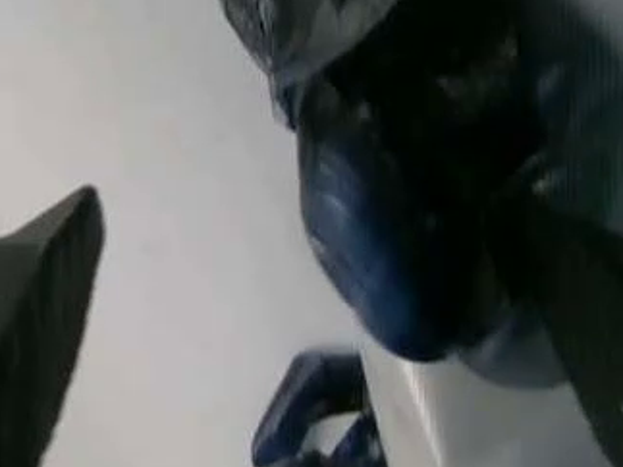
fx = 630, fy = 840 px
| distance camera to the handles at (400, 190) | 110 millimeters |
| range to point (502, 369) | 133 millimeters |
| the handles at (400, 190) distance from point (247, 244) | 82 millimeters |
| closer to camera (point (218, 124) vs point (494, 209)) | point (494, 209) |
